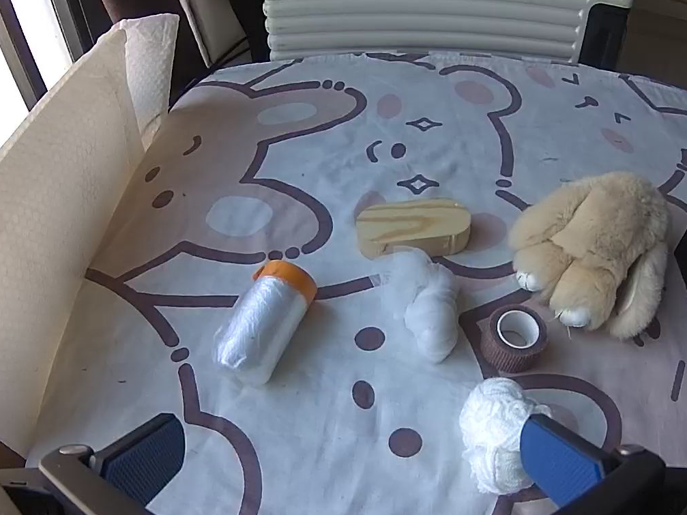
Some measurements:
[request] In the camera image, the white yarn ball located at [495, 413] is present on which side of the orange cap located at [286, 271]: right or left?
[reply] Right.
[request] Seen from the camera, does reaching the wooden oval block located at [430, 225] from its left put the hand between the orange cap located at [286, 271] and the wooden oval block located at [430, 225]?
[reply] Yes.
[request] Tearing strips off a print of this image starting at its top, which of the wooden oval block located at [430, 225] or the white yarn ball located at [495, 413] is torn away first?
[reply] The wooden oval block.
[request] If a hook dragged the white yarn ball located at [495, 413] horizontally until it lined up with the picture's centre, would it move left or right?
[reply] Left.
